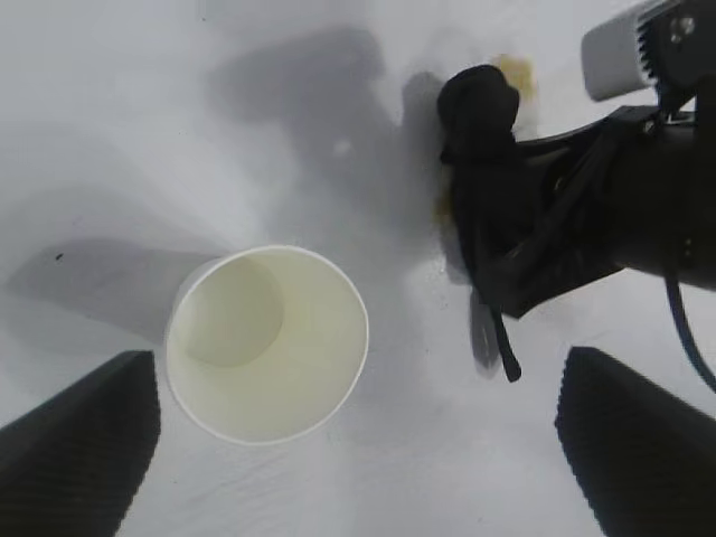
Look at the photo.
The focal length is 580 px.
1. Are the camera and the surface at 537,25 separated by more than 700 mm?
no
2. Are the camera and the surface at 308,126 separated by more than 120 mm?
yes
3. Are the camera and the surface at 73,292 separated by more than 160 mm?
yes
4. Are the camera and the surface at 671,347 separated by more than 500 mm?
no
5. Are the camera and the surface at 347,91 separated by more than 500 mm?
no
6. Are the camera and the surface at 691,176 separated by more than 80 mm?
yes
